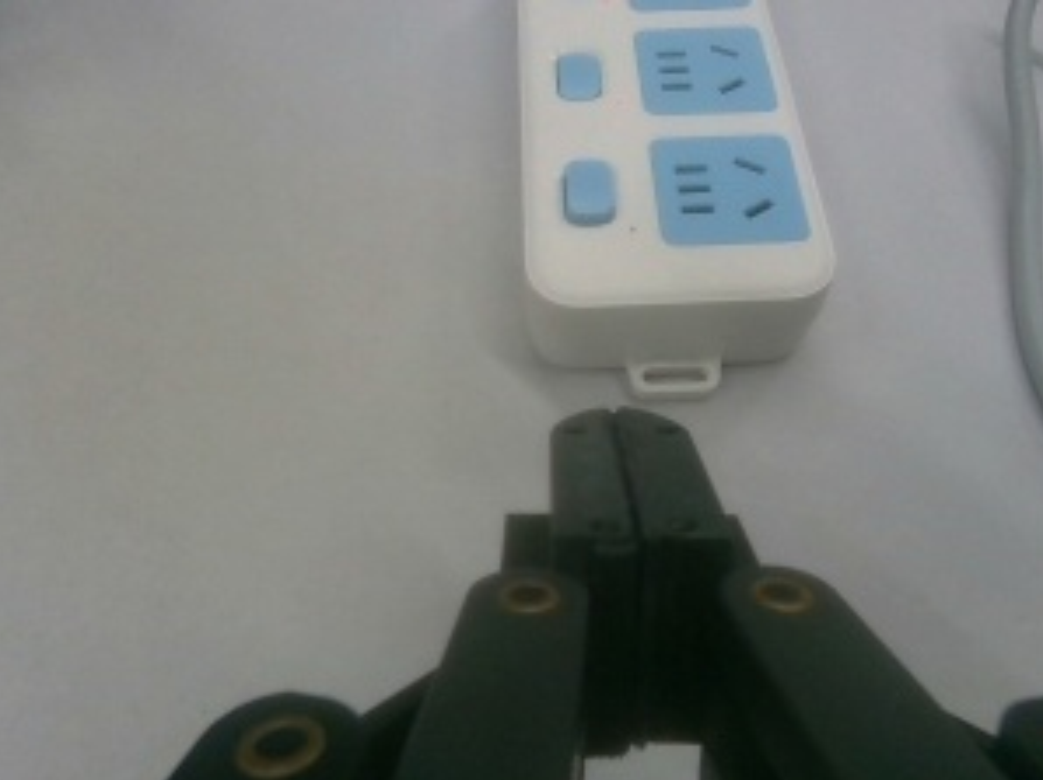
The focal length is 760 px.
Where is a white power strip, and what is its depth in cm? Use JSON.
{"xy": [677, 232], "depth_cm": 17.5}
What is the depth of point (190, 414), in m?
0.188
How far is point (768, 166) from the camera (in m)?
0.184
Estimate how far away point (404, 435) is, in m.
0.184
